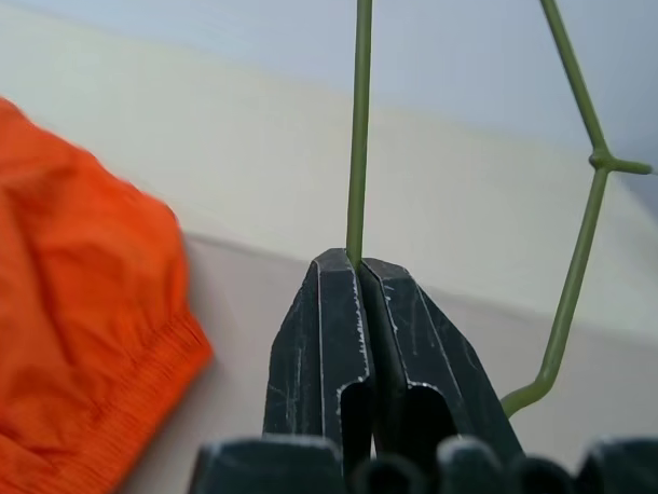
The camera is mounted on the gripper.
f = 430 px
- closest between point x=384, y=318 and point x=17, y=417: Point x=384, y=318.
- depth of point x=14, y=138: 11 inches.
- less depth (point x=342, y=265 vs point x=295, y=387): Point x=295, y=387.
- 3D dist point x=60, y=398 to point x=342, y=265: 6 inches.
